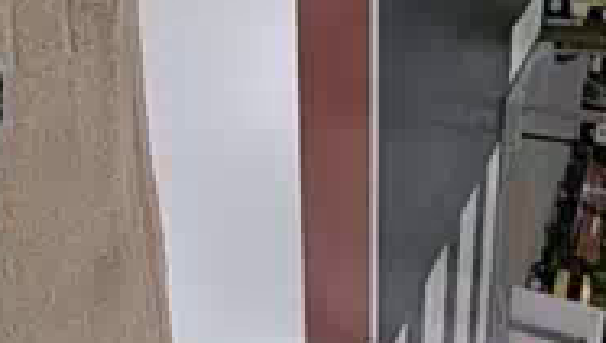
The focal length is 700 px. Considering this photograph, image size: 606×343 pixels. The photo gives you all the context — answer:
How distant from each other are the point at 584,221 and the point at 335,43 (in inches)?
434.88

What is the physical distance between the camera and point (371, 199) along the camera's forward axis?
346.5cm

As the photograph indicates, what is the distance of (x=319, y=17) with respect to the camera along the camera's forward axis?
2.558 m

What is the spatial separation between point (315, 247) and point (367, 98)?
741 mm

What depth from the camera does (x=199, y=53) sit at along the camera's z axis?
39.1 cm

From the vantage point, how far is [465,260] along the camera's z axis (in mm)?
5878

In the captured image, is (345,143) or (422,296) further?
(422,296)

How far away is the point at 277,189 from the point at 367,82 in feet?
8.794

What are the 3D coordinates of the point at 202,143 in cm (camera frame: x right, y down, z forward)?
(-6.0, -1.7, 41.3)

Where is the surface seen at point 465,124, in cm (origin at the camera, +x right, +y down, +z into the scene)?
(117.4, -35.5, 527.0)

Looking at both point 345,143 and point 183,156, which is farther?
point 345,143

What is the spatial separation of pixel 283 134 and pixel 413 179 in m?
3.699

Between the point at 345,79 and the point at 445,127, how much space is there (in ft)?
6.477

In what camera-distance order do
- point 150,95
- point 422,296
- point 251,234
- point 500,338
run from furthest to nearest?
1. point 500,338
2. point 422,296
3. point 251,234
4. point 150,95

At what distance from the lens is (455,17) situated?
452.2 centimetres

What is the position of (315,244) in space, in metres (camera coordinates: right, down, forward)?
(0.044, 0.286, 2.868)

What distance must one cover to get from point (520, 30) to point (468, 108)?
2167 millimetres

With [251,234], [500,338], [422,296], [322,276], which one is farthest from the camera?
[500,338]

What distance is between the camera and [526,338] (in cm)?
764.7

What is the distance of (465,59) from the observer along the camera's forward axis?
4.966 meters

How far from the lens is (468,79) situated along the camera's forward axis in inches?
202.11

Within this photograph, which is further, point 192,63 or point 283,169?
point 283,169

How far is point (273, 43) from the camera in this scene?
467mm
